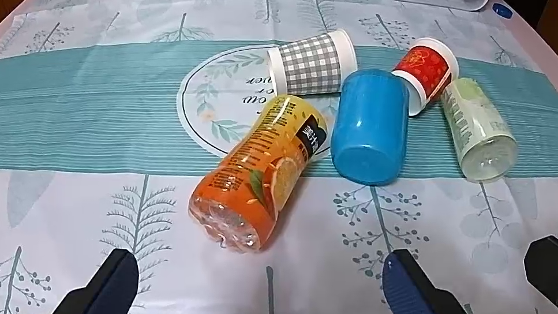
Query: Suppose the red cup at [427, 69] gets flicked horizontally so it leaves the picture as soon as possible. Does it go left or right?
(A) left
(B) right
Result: (B) right
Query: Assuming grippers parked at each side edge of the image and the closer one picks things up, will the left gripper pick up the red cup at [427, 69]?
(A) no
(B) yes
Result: (A) no
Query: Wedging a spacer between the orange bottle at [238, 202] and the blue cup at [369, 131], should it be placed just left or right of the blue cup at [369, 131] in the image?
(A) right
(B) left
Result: (B) left
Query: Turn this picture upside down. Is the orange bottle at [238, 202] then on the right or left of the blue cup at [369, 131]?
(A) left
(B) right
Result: (B) right
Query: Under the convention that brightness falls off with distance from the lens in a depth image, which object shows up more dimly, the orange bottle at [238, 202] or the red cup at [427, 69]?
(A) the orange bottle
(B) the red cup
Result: (B) the red cup
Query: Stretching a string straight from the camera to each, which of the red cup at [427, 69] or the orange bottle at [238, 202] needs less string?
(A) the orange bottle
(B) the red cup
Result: (A) the orange bottle
